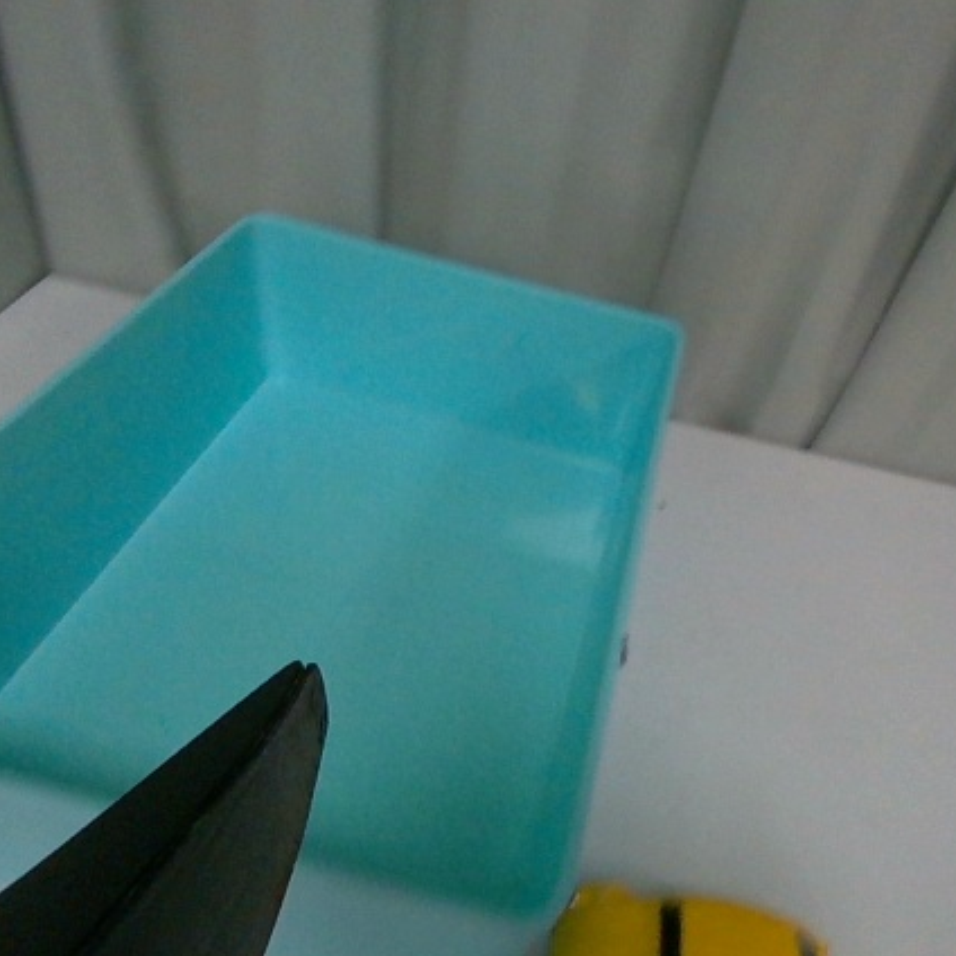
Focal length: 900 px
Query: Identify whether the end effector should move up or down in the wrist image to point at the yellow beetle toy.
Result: down
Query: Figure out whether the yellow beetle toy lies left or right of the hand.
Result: right
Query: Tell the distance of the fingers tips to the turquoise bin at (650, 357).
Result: approx. 15 inches
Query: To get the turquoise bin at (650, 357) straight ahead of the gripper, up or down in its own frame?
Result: down
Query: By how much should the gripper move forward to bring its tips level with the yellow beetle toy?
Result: approx. 4 inches
